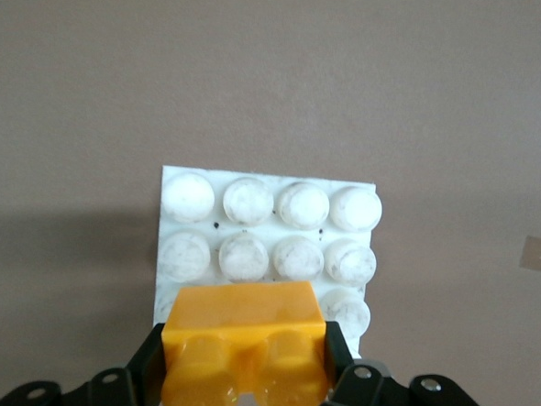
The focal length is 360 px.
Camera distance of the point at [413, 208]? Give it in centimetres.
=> Approximately 23.2 cm.
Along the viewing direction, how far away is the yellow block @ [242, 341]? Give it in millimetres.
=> Approximately 135 mm.
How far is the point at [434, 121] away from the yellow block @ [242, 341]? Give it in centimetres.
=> Approximately 18.3 cm.
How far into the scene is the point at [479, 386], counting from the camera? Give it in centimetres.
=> Approximately 25.2 cm.
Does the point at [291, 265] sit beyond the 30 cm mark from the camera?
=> No.
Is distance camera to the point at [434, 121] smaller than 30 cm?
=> Yes.
